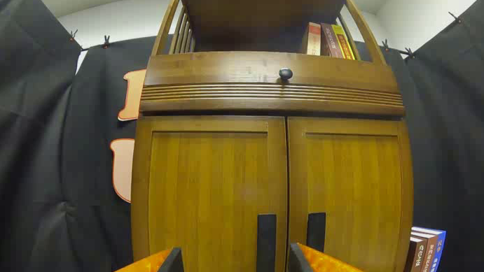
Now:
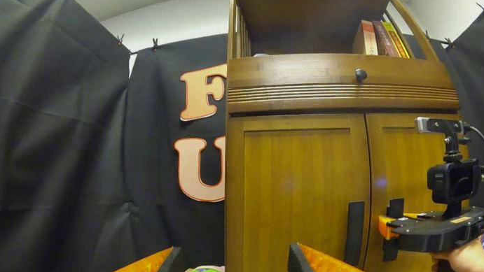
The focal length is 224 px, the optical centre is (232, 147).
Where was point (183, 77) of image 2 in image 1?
[126, 76]
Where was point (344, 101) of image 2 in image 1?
[265, 102]
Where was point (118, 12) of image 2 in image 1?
[78, 8]
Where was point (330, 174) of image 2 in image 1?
[241, 181]
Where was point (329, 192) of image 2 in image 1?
[239, 201]
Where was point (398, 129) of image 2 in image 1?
[324, 135]
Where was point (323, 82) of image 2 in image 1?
[245, 81]
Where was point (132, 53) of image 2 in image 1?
[83, 49]
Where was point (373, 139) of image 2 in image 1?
[294, 145]
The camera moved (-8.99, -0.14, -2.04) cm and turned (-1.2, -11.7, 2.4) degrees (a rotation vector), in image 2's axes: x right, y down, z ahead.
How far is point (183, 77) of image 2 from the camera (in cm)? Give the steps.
Match in image 1: (126, 76)
Lens distortion: too large to triangulate
Depth ~ 111.4 cm
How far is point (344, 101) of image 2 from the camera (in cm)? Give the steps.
Match in image 1: (265, 102)
Lens distortion: too large to triangulate
Depth ~ 40.3 cm
